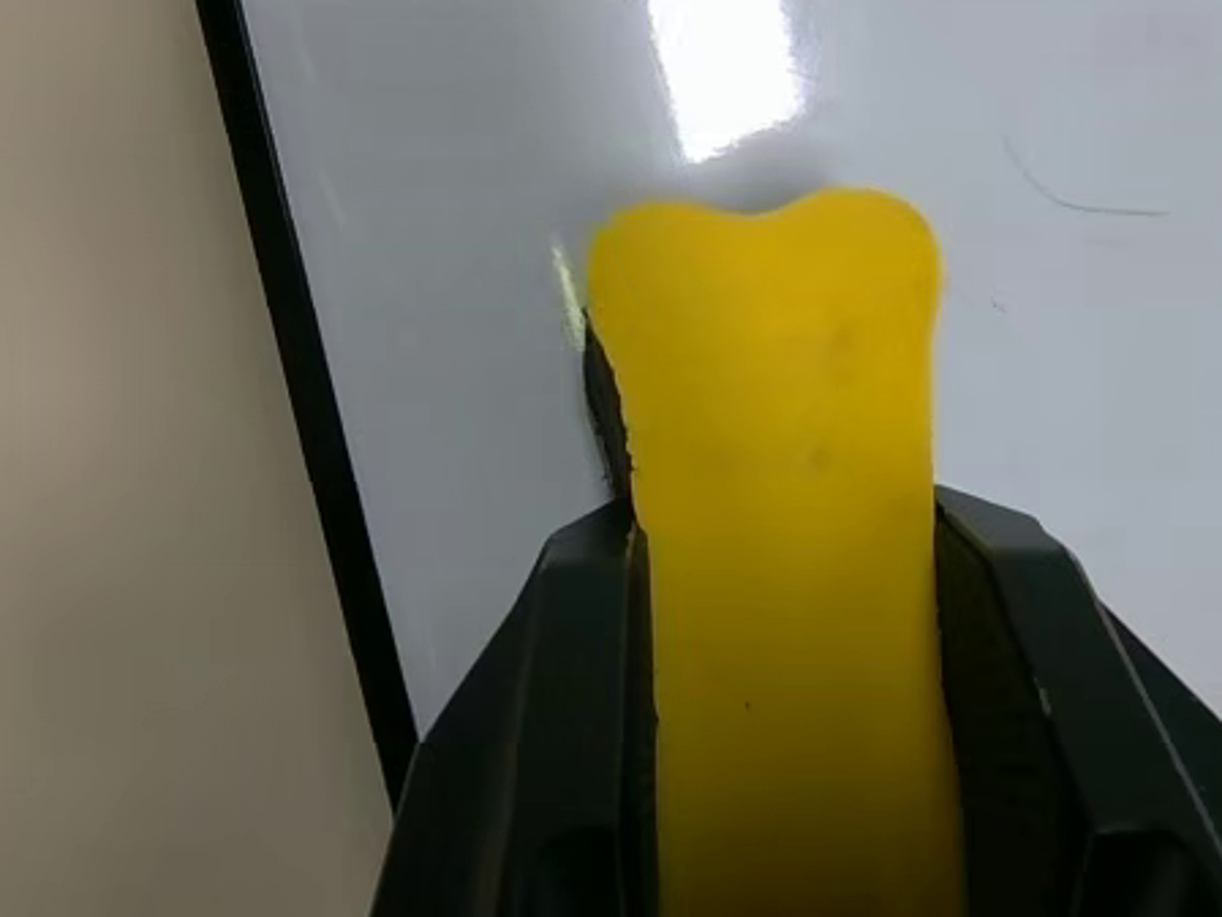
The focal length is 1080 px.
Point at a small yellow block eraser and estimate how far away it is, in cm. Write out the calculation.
Position in the image: (766, 341)
Edges: (652, 591), (932, 574)
Size in pixels = √((932 − 652)² + (591 − 574)²) = 281 px
Actual size ≈ 2.3 cm
Distance = focal length × actual size ÷ size in pixels = 1080 × 2.3 ÷ 281 = 8.8 cm
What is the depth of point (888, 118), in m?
0.115
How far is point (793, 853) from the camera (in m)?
0.083
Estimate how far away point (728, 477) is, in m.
0.086
